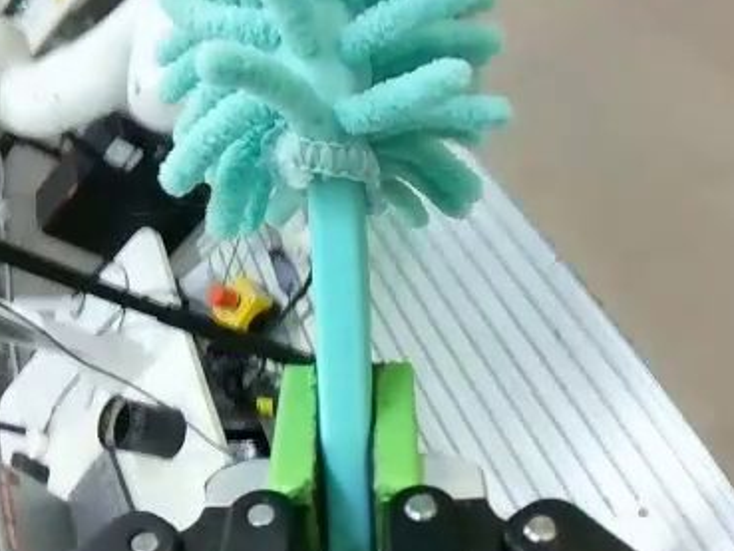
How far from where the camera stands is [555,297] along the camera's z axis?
0.76m

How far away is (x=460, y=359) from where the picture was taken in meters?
0.87

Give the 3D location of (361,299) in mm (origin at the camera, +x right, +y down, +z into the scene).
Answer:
(-1, 4, 124)

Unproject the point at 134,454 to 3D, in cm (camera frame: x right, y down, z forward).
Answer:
(-32.3, 25.6, 95.4)

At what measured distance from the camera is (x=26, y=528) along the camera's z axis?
3.020 feet

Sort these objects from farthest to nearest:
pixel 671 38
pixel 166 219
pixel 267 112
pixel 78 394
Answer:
pixel 166 219 > pixel 78 394 > pixel 671 38 > pixel 267 112

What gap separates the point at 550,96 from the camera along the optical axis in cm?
74.6

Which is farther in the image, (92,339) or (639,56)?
(92,339)

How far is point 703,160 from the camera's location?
613 millimetres

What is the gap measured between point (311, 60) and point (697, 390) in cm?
54.7

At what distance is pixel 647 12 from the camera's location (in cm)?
69.3

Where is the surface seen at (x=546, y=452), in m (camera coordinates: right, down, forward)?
(0.197, 0.196, 0.760)

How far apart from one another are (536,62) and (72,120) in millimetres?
616

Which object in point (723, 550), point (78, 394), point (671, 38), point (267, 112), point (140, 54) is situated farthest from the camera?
point (78, 394)

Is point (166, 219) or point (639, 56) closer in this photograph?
point (639, 56)

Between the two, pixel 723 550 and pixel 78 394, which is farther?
pixel 78 394

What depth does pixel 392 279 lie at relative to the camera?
963mm

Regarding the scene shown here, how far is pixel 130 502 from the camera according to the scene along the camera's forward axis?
1.01 m

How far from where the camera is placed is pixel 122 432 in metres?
0.95

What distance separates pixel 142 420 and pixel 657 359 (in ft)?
2.24

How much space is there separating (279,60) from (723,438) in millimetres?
547

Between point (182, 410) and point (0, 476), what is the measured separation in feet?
0.96

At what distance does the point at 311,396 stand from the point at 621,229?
577 mm
